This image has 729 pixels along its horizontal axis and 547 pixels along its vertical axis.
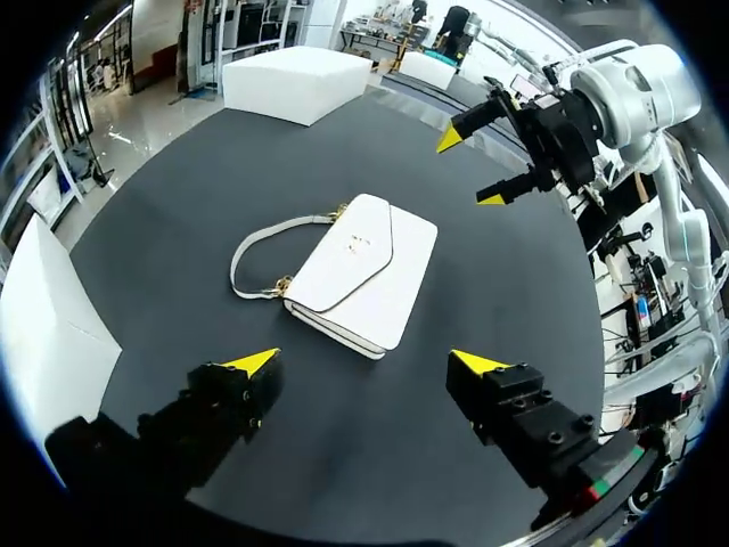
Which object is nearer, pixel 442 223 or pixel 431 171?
pixel 442 223

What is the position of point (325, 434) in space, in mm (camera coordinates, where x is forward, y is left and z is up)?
(231, 45, -189)

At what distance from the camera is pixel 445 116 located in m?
0.81

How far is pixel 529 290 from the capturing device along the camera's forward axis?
1.390 ft

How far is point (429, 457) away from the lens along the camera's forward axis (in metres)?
0.24

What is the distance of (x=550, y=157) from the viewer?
17.1cm

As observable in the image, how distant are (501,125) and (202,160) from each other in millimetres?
1505

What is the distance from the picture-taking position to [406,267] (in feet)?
0.99

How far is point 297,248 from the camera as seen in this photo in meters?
0.34

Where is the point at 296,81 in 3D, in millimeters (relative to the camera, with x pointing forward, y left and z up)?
(416, 156, 442)

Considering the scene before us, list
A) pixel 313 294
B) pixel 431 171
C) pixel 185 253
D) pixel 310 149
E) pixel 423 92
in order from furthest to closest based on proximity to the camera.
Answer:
pixel 423 92
pixel 431 171
pixel 310 149
pixel 185 253
pixel 313 294

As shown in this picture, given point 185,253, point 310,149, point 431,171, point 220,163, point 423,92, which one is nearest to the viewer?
point 185,253

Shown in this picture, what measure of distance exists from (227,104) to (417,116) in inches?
24.97

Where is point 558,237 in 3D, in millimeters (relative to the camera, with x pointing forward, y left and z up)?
(584, -626, 109)

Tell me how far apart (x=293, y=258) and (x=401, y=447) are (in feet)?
0.96

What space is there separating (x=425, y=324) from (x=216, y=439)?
0.31 metres

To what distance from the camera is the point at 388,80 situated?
979 mm

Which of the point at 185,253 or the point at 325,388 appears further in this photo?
the point at 185,253

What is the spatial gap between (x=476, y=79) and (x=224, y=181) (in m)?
4.96

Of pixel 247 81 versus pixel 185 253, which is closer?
pixel 185 253

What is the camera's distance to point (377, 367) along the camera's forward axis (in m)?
0.29

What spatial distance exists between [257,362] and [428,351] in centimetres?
26.9

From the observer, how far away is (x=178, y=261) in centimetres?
28.1
